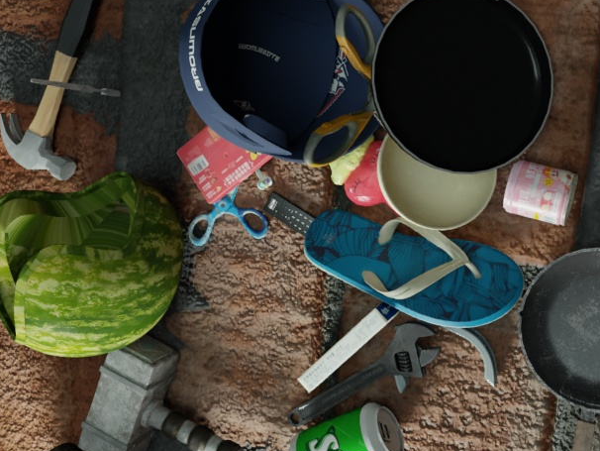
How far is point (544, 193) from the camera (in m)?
1.069
